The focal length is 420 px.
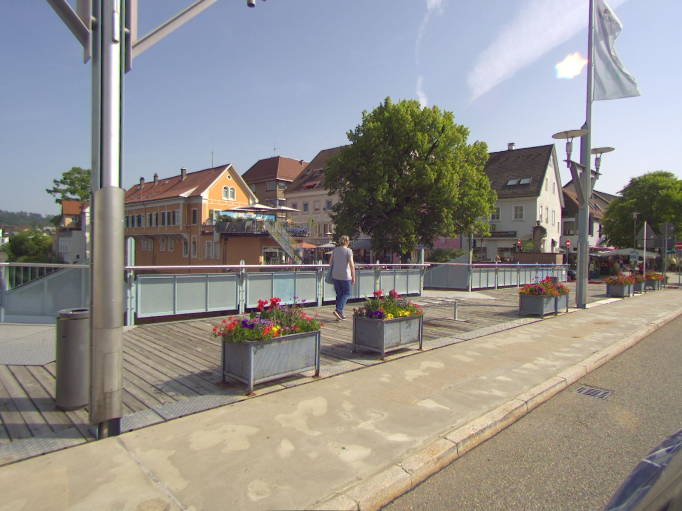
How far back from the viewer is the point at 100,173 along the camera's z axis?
9.92ft

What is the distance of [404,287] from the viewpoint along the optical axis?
42.6ft

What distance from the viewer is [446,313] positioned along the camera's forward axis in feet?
32.0

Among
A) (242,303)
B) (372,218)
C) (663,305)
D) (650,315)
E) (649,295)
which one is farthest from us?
(372,218)

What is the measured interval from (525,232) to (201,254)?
3505cm

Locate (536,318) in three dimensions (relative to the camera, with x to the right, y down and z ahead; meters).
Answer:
(4.27, 1.33, 9.61)

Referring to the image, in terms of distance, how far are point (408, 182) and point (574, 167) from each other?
18548 mm

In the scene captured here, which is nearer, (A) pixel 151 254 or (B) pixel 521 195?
(B) pixel 521 195

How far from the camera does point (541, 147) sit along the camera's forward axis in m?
46.5

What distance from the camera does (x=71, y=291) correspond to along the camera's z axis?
7018mm

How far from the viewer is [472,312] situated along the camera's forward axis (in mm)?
9979

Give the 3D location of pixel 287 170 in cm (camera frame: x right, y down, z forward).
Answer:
(-997, -1513, 7792)

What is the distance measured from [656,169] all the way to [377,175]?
31.6 meters

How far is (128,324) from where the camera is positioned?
22.7ft

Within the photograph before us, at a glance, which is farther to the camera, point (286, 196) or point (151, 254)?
point (286, 196)

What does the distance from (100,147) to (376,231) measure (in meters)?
27.0

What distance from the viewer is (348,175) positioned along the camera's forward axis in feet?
104

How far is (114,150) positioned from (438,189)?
2725 cm

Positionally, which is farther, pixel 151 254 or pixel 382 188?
pixel 151 254

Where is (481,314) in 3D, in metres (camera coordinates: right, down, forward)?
(3.15, 1.28, 9.79)

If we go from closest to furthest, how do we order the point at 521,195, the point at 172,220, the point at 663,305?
the point at 663,305
the point at 521,195
the point at 172,220

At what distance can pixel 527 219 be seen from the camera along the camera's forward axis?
4239 cm

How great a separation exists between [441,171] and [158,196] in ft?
130
